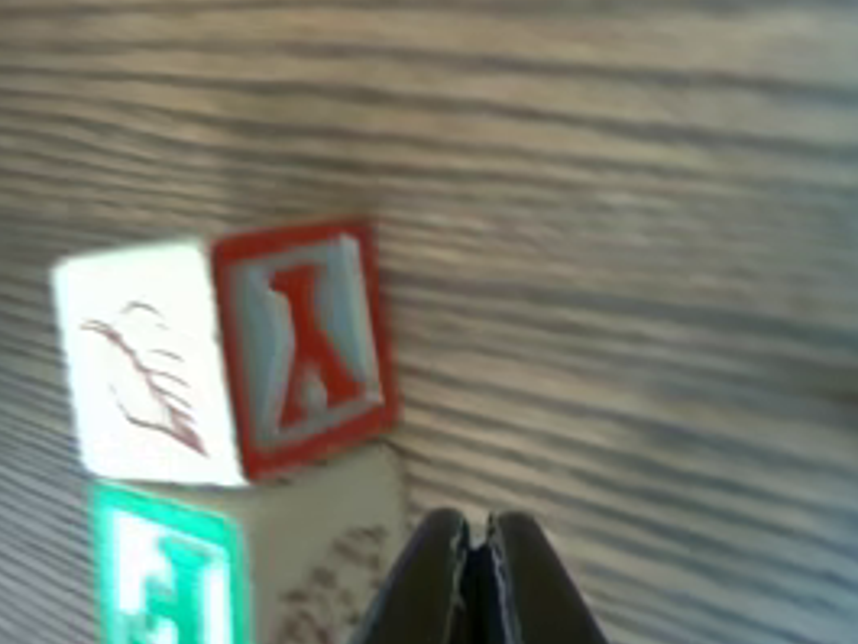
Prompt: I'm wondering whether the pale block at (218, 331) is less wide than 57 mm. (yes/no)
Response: yes

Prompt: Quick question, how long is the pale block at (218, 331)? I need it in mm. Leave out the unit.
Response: 42

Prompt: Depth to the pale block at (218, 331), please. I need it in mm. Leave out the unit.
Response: 122

